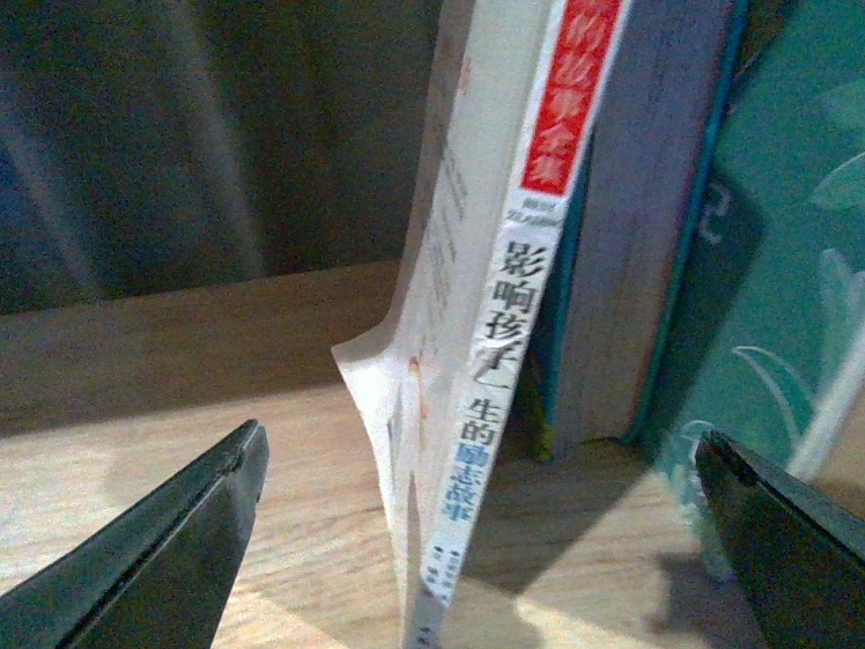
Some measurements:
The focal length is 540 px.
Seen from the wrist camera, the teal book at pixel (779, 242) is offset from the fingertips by 78mm to the right.
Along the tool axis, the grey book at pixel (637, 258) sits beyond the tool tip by 83mm.
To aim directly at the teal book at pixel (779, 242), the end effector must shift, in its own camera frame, up.
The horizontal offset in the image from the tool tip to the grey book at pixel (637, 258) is 57mm to the right.
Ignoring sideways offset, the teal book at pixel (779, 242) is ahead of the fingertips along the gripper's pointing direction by 50mm.
